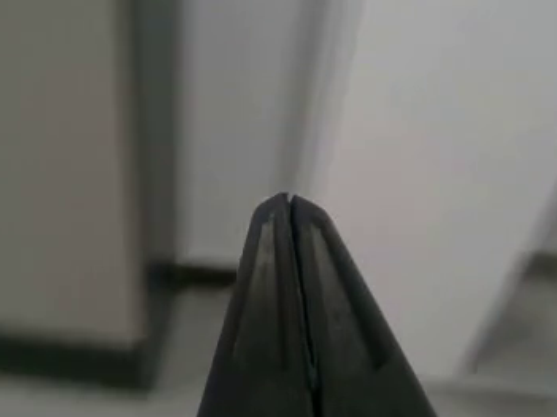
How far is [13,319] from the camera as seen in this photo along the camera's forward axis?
64.7 cm

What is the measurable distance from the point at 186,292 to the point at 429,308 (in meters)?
0.481

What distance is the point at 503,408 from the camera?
2.618 ft

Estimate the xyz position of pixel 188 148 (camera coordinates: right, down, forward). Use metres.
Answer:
(-0.140, -0.092, 0.798)

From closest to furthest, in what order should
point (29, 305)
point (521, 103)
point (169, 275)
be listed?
point (521, 103)
point (29, 305)
point (169, 275)

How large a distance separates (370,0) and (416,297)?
0.335m

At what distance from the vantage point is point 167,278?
0.851m

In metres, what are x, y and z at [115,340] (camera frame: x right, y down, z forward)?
(-0.217, 0.174, 0.669)

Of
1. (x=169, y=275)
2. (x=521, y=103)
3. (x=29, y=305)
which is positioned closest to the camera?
(x=521, y=103)

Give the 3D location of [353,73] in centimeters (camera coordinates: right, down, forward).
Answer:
(6.2, -11.3, 44.8)

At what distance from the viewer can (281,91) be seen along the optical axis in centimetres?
73.0

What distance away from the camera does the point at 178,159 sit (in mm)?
807

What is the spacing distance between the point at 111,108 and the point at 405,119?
26.3 cm

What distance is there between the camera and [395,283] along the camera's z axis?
1.941 ft

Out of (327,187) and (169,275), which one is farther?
(169,275)

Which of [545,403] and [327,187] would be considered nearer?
[327,187]

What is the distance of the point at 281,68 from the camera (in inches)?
27.90

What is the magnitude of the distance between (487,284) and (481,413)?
0.314m

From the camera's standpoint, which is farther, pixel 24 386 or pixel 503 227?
pixel 24 386

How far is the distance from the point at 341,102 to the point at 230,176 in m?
0.389

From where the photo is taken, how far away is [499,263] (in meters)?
0.567

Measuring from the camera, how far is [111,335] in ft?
2.173

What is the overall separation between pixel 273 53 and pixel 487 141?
0.323 m
